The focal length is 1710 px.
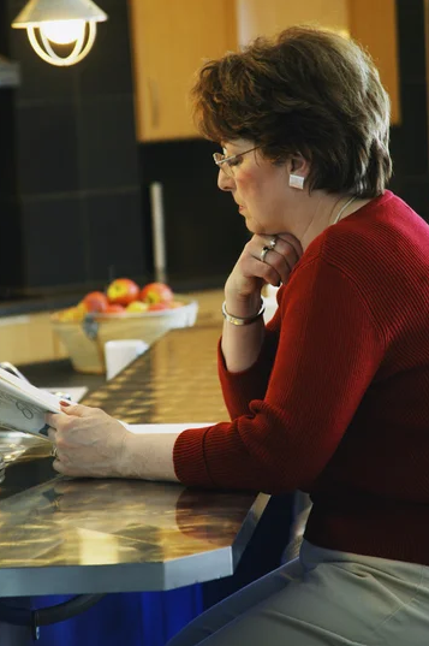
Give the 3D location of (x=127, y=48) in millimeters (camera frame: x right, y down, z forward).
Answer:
(-340, -1077, 6713)

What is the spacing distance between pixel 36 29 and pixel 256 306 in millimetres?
4879

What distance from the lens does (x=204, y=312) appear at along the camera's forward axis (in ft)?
21.7

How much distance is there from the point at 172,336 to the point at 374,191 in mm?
1959

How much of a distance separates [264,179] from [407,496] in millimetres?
445

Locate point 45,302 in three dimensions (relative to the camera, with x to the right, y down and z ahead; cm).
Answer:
(-63, -8, 638)

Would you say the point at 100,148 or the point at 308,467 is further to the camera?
the point at 100,148

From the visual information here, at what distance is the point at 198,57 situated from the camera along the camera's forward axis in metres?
6.91

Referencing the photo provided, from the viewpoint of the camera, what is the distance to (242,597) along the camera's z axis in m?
2.24

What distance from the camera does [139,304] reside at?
4.32 metres

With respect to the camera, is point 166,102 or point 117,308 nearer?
point 117,308

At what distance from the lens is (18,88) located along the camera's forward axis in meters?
6.51

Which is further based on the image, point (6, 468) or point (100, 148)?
point (100, 148)

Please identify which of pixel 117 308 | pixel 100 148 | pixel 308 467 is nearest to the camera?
pixel 308 467

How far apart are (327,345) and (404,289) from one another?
0.13 meters

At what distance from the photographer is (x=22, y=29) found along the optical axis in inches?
254

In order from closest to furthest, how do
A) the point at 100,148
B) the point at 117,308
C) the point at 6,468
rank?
the point at 6,468, the point at 117,308, the point at 100,148

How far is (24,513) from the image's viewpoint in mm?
2022

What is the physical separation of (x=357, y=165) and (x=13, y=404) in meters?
0.54

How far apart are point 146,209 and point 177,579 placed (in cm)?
572

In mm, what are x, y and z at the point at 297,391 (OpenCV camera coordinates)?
(93, 77, 1916)

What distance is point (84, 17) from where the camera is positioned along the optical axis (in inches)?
128

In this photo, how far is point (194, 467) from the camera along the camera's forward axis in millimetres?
2062
